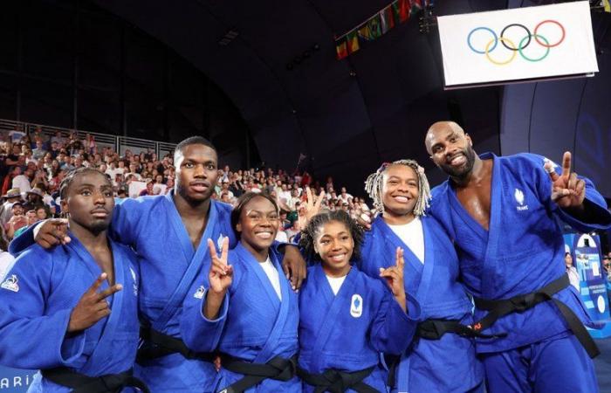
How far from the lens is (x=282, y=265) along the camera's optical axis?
96.9 inches

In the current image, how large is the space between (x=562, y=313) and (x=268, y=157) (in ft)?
49.7

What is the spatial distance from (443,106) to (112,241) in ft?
40.1

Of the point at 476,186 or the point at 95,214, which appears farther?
the point at 476,186

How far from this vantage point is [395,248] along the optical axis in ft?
8.20

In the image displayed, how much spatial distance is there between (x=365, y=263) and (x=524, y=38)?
9.77 m

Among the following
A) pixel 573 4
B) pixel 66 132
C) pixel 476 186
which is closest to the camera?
pixel 476 186

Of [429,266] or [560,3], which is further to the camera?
[560,3]

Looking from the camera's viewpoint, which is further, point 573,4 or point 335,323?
point 573,4

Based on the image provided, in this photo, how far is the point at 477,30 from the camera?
10.4 meters

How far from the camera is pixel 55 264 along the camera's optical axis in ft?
6.34

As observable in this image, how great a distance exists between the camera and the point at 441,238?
98.7 inches

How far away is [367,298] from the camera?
241cm

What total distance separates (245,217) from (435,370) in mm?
1155

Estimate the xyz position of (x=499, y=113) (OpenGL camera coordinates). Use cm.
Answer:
(491, 209, -1240)

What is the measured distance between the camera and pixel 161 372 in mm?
2188

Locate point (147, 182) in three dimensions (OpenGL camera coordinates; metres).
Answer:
(-3.05, 0.28, -9.45)

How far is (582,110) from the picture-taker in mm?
13422

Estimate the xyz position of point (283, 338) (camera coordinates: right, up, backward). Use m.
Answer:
(-0.10, -0.64, -2.22)

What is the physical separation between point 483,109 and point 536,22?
8.53ft

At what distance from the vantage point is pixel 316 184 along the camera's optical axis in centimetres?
1548

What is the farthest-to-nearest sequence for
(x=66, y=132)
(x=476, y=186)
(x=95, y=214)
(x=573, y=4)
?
1. (x=66, y=132)
2. (x=573, y=4)
3. (x=476, y=186)
4. (x=95, y=214)

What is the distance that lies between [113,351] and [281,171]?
539 inches
